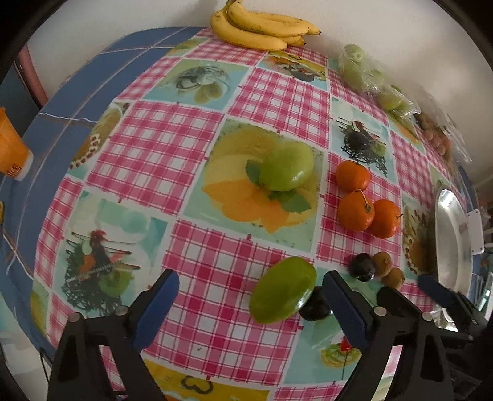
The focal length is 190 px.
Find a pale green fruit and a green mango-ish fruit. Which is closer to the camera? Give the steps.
Pale green fruit: at (288, 166), depth ~ 14.1 cm
Green mango-ish fruit: at (285, 288), depth ~ 11.5 cm
Depths: 11.5 < 14.1
Closer to the camera: green mango-ish fruit
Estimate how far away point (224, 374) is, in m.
0.115
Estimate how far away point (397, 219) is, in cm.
14.3
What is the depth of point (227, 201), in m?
0.158
